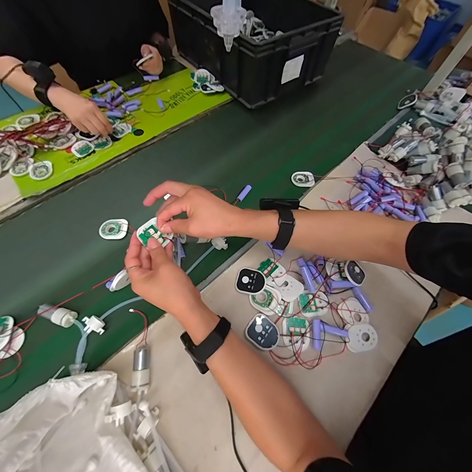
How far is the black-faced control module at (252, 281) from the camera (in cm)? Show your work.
Edge pixels: (235, 283), (266, 283)
Real size ≈ 6.0 cm
Size in pixels = 266 - 235 = 31 px
Focal length ≈ 220 px
Distance from the camera = focal length · real size / size in pixels = 220 · 6.0 / 31 = 42.6 cm
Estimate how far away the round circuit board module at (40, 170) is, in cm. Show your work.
Edge pixels: (28, 170), (53, 170)
Real size ≈ 6.1 cm
Size in pixels = 53 - 28 = 25 px
Distance from the camera = focal length · real size / size in pixels = 220 · 6.1 / 25 = 53.7 cm
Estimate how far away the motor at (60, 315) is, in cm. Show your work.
Edge pixels: (38, 307), (75, 321)
Real size ≈ 7.0 cm
Size in pixels = √((75 - 38)² + (321 - 307)²) = 40 px
Distance from the camera = focal length · real size / size in pixels = 220 · 7.0 / 40 = 38.5 cm
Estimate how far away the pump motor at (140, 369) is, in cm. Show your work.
Edge pixels: (143, 344), (140, 389)
Real size ≈ 7.3 cm
Size in pixels = √((143 - 140)² + (389 - 344)²) = 45 px
Distance from the camera = focal length · real size / size in pixels = 220 · 7.3 / 45 = 35.7 cm
